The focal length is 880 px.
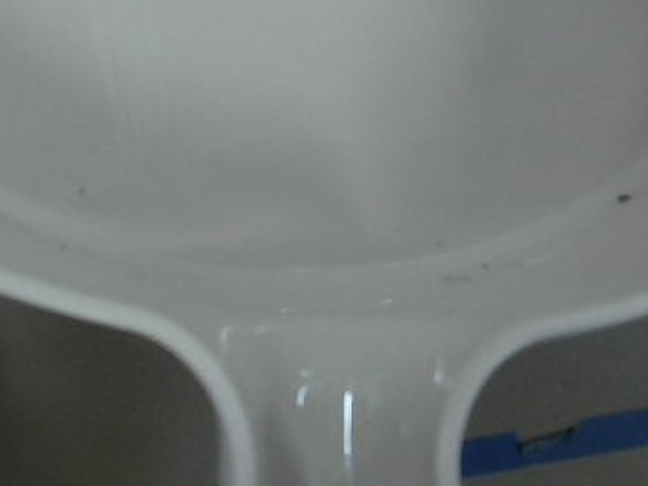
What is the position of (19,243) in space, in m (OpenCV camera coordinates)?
(-0.061, 0.000, 0.173)

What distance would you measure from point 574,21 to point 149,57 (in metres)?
0.096

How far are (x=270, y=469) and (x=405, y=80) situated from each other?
114 millimetres

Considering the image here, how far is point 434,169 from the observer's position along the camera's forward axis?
0.199 metres

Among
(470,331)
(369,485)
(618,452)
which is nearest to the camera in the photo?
(369,485)

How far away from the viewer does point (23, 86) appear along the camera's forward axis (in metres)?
0.188

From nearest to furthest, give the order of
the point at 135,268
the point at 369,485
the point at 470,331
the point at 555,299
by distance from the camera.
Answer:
the point at 369,485 → the point at 470,331 → the point at 555,299 → the point at 135,268

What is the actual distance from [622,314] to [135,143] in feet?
0.349

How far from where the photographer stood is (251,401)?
0.116 m

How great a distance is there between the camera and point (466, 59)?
0.202 metres

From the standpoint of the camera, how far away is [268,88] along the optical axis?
0.196 m

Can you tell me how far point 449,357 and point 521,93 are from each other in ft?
0.309

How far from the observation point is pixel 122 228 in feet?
0.616

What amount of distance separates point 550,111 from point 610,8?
2.8cm

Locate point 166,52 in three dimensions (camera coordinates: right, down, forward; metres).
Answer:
(-0.035, -0.043, 0.193)

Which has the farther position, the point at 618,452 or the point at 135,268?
the point at 618,452

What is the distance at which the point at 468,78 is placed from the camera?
20.2 centimetres

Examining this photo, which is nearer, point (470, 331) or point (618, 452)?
point (470, 331)

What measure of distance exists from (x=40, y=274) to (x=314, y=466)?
2.73 inches

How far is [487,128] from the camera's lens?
20.1 cm

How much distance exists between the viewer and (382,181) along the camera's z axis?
198mm

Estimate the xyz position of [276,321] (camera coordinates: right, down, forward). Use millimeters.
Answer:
(-7, 11, 126)

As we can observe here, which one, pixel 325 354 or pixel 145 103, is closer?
pixel 325 354
